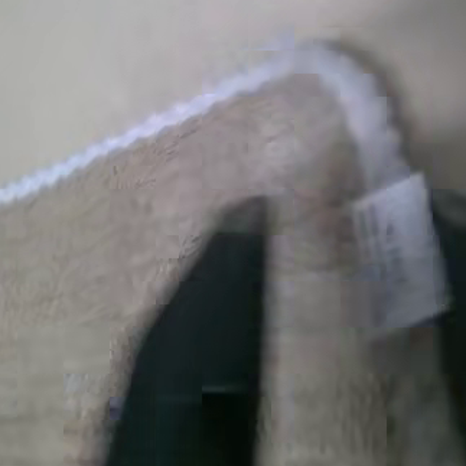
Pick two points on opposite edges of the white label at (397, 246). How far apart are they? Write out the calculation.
Physical size ≈ 2.6 cm
Endpoints: (385, 186), (414, 325)
Size in the image = √((414 − 385)² + (325 − 186)²) = 142 px
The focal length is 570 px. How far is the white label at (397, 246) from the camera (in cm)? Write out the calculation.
Distance from the camera = focal length × physical size / size in the image = 570 × 2.6 / 142 = 10.4 cm
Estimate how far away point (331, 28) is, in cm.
14.8
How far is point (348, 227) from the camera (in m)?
0.109
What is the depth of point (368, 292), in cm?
10.1
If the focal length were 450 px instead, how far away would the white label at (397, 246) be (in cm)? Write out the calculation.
Distance from the camera = focal length × physical size / size in the image = 450 × 2.6 / 142 = 8.2 cm
